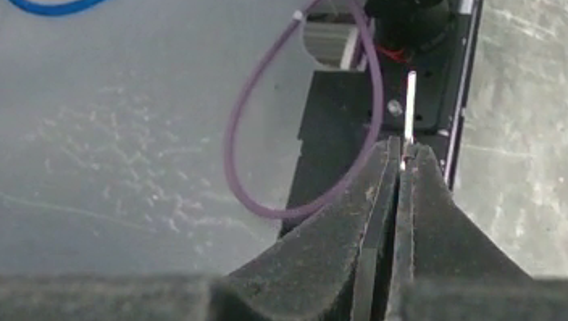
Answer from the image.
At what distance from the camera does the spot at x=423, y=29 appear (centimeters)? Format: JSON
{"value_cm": 54.4}

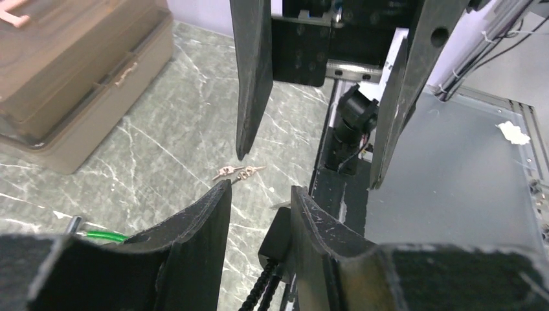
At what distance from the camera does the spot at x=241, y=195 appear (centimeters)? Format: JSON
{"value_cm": 12.0}

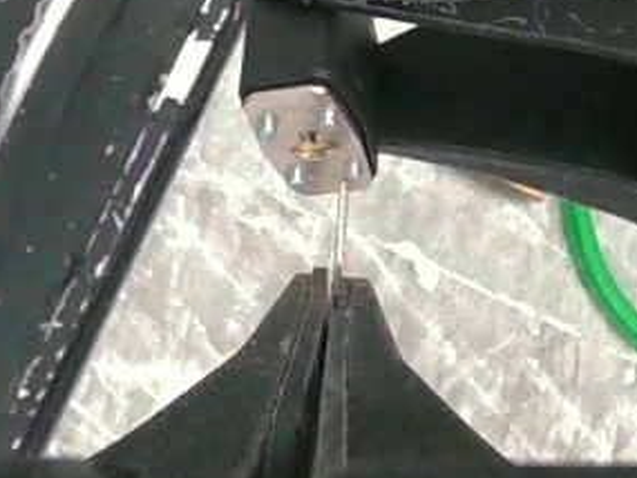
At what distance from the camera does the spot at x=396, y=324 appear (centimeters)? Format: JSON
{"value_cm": 46.4}

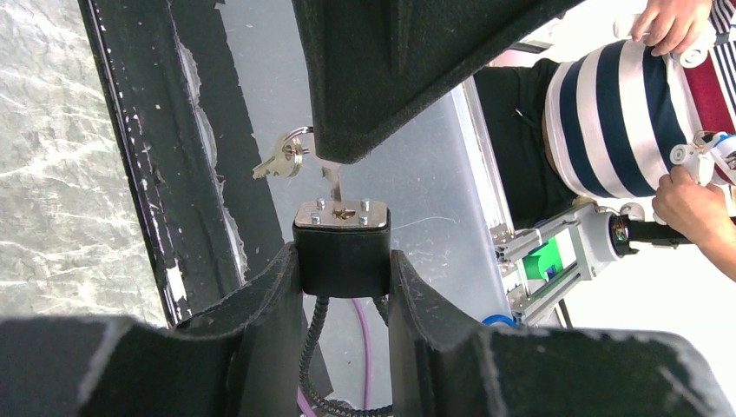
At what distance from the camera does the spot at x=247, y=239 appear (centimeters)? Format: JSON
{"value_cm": 37.9}

